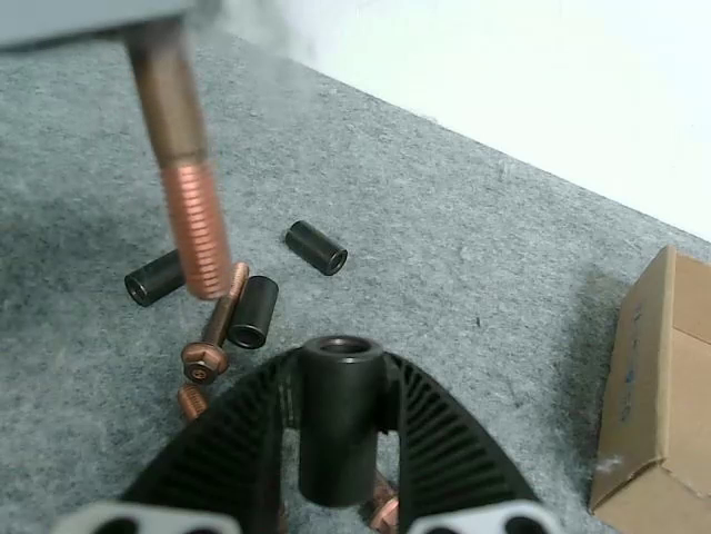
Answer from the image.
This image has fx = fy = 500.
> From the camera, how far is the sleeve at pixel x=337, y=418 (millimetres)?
It's about 116 millimetres away.
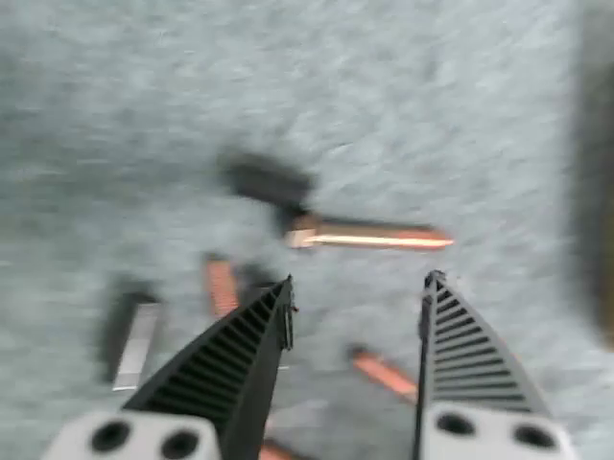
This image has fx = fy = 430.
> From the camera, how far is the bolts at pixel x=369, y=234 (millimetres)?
It's about 194 millimetres away.
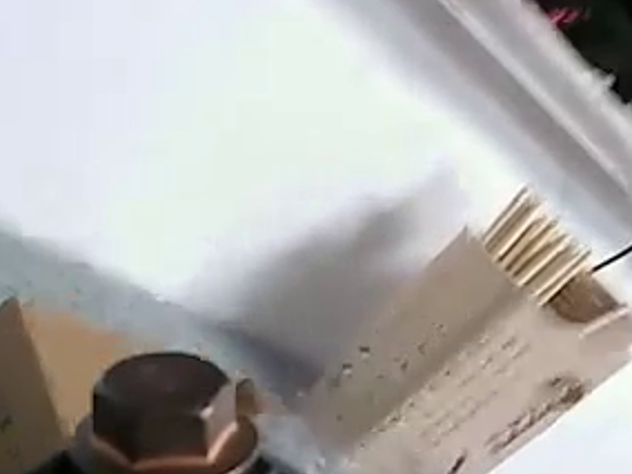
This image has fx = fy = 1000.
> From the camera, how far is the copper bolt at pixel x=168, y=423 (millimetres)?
It's about 110 millimetres away.
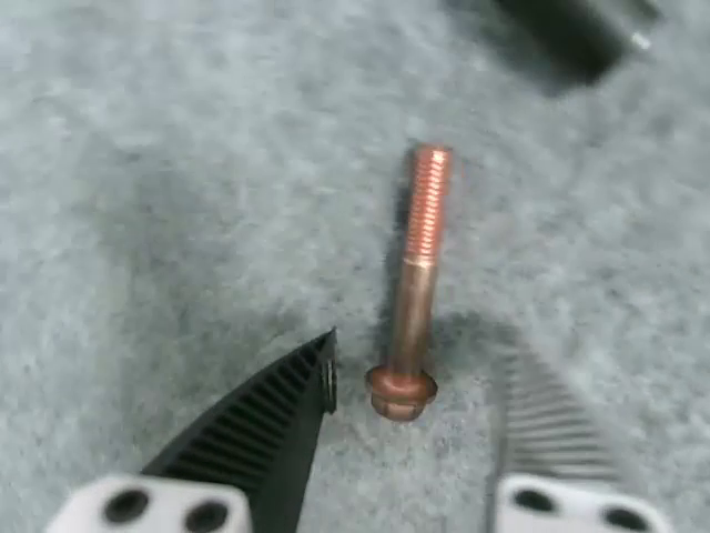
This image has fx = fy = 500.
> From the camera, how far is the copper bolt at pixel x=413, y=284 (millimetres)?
It's about 134 millimetres away.
